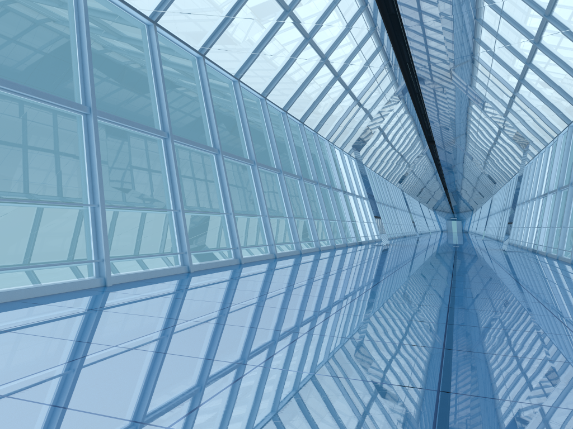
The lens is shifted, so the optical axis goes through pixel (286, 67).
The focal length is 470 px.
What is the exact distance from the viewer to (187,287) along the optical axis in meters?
5.88

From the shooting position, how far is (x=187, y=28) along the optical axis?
30.3 ft

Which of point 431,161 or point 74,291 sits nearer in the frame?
point 74,291

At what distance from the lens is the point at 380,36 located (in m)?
7.33

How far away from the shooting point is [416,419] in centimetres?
208

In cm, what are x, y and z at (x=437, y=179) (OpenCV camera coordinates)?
(926, 692, 2910)

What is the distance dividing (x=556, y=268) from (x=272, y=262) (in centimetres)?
645

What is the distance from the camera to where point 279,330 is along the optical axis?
369cm

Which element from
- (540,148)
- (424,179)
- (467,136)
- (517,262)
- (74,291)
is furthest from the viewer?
(424,179)

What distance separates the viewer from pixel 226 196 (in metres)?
9.88

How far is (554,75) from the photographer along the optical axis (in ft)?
34.7

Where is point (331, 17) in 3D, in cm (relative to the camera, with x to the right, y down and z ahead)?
(66, -74, 699)

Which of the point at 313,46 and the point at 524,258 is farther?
the point at 524,258

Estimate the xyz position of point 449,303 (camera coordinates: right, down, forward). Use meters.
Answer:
(1.83, 2.66, 5.33)

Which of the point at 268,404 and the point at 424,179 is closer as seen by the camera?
the point at 268,404

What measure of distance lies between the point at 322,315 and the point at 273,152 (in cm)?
974

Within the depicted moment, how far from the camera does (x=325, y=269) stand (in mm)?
8752

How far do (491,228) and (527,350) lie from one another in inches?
1448

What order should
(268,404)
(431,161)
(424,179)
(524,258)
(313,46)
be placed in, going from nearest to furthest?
(268,404), (313,46), (524,258), (431,161), (424,179)

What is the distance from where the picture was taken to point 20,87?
5.62 meters

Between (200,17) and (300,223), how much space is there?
23.7 m

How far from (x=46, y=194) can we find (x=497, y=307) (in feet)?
156

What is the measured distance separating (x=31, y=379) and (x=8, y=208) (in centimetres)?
5126
